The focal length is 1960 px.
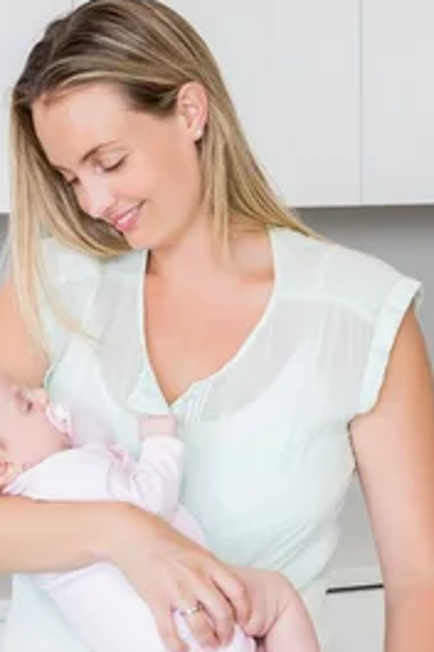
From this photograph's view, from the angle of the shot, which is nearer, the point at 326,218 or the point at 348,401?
the point at 348,401

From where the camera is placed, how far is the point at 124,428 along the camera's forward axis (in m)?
2.06

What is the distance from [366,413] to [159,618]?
13.4 inches

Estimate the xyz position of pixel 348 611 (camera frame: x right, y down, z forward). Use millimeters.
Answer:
(215, 463, 3167)

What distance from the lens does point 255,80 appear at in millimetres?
3313

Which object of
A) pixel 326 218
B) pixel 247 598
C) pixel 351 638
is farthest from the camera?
pixel 326 218

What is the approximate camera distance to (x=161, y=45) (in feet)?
6.51

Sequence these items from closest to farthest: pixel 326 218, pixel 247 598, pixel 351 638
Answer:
pixel 247 598
pixel 351 638
pixel 326 218

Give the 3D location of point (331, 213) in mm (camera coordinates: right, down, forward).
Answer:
(222, -216, 3811)

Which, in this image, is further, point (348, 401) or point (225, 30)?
point (225, 30)

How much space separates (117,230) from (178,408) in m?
0.21

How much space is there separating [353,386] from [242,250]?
0.20 metres

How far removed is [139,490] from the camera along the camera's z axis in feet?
6.33

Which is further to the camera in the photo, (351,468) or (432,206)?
(432,206)

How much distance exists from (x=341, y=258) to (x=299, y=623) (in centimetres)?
41

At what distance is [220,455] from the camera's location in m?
2.03

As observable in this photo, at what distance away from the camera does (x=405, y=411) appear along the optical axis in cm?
203

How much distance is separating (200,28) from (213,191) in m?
1.27

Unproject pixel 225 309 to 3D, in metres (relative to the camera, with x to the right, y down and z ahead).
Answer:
(0.01, -0.02, 2.08)

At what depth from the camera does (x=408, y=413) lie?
2.03m

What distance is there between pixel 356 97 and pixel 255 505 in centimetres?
149

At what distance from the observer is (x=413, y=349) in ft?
6.74

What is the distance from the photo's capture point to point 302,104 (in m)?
3.34
